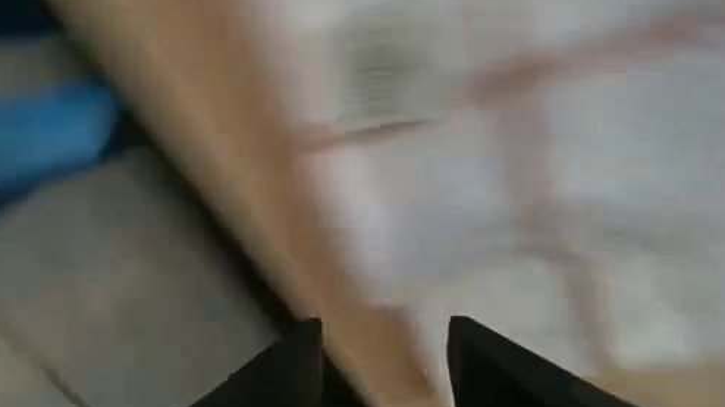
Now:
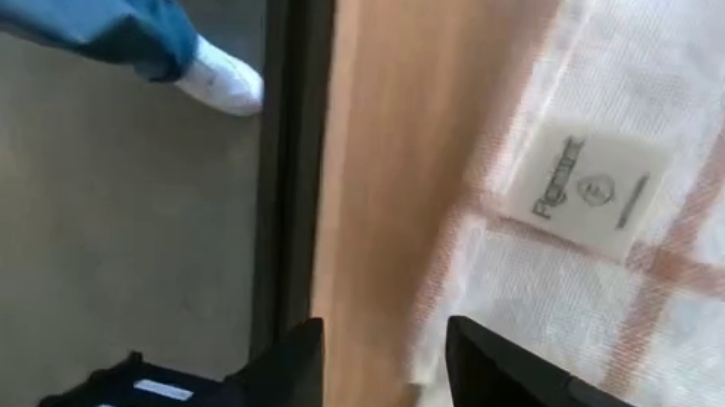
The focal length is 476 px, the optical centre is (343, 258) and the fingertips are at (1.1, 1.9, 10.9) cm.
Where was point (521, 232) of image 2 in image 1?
[387, 133]
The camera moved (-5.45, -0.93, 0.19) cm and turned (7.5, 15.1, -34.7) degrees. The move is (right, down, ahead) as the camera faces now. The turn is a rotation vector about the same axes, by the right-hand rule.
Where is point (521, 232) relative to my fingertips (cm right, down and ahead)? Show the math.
In image 1: (387, 133)
Lens distortion: small
Without the rotation = (387, 133) rotated by (-7.5, -15.1, 34.7) degrees = (312, 204)
Disparity in x = 312 - 521 = -209 px
Pixels from centre = 312 - 343 = -31 px
Depth = (focal length * move right - pixels from centre * move ahead) / disparity = (476 * (-5.45) - (-31) * 0.19) / (-209) = (-2594.2 - (-5.89)) / (-209) = -2588.31 / (-209) = 12.4 cm
Right of the camera = (x - centre x) * depth / focal length = (521 - 343) * 12.4 / 476 = 4.6 cm
Down from the camera = (y - centre y) * depth / focal length = (232 - 258) * 12.4 / 476 = -0.7 cm
Offset = (right, down, depth) - fingertips = (4.6, -0.7, 12.4) - (1.1, 1.9, 10.9) = (3.5, -2.6, 1.5) cm
Is that point where the fingertips would close? no
